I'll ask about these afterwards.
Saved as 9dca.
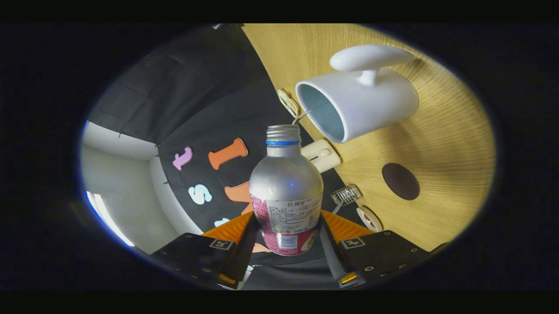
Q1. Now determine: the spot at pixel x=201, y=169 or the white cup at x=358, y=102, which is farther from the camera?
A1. spot at pixel x=201, y=169

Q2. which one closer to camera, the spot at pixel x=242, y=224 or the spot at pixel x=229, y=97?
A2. spot at pixel x=242, y=224

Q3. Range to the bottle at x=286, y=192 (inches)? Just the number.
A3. 3.7

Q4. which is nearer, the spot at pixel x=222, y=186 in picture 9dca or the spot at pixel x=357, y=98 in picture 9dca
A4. spot at pixel x=357, y=98 in picture 9dca

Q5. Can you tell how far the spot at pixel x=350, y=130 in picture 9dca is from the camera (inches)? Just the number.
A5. 3.0

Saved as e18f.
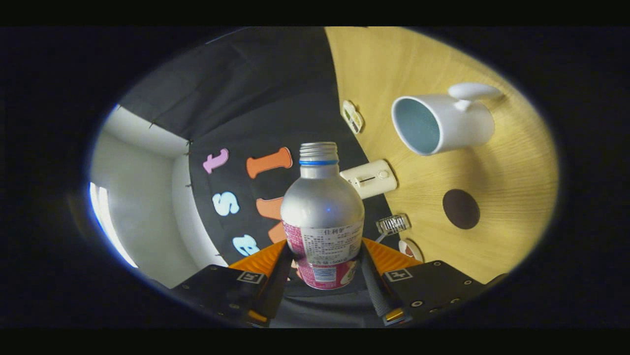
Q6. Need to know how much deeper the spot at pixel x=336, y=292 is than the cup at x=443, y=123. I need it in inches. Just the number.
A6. 26.5

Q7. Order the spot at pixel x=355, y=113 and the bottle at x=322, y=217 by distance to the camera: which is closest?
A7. bottle at x=322, y=217

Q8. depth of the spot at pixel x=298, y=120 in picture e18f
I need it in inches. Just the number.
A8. 28.7

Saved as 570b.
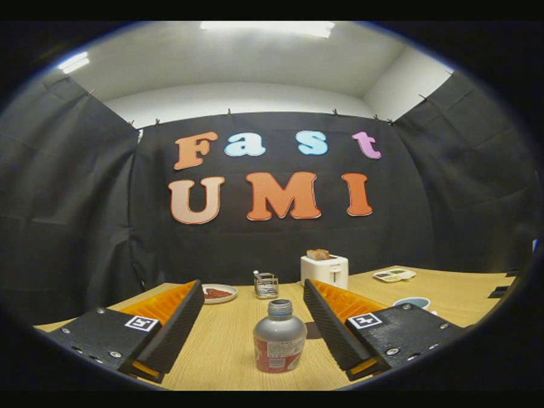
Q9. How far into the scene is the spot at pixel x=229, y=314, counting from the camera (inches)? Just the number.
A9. 18.2

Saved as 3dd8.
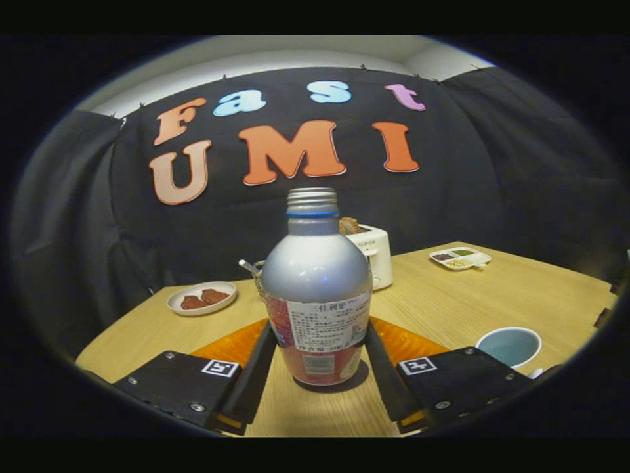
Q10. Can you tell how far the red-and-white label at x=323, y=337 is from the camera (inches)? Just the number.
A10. 3.9

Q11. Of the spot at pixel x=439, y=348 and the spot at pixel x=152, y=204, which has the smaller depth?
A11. spot at pixel x=439, y=348

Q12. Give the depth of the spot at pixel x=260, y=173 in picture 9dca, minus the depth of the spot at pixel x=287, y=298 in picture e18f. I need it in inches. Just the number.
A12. -27.3

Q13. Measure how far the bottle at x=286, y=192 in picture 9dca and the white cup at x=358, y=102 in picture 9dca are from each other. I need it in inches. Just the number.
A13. 3.1

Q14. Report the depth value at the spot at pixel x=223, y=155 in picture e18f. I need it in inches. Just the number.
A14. 31.8

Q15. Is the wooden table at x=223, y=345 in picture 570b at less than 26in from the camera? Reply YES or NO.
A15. YES

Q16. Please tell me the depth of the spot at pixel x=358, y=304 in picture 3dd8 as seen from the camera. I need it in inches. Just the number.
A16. 4.0

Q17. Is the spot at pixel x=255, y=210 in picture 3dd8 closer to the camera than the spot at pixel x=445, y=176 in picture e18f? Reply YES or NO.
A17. NO

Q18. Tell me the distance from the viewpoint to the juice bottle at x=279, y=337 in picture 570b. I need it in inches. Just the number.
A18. 7.7

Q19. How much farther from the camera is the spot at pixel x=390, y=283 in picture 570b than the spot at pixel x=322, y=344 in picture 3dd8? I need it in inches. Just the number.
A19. 19.8

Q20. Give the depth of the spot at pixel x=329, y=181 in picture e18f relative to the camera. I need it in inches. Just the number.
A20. 4.0

